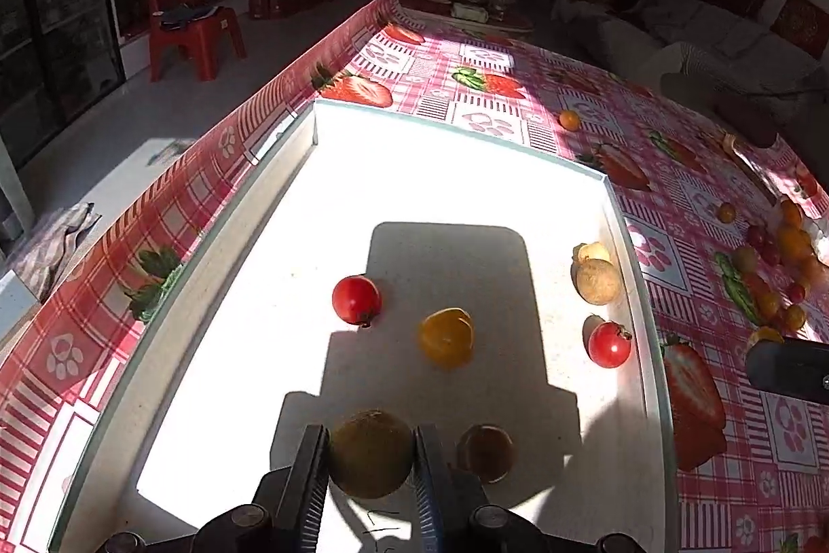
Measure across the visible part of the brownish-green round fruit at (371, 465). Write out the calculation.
Physical size: about 2.5 cm
Edges: (370, 409), (372, 499)
Apparent size = sqrt((372 - 370)^2 + (499 - 409)^2) = 90 px
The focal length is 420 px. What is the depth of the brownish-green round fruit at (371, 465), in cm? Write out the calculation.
Depth = focal length * physical size / apparent size = 420 * 2.5 / 90 = 11.7 cm
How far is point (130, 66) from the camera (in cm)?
151.4
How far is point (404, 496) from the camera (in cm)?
14.6
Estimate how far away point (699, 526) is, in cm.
14.1
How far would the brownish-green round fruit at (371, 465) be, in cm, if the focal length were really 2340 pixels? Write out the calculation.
Depth = focal length * physical size / apparent size = 2340 * 2.5 / 90 = 65.0 cm
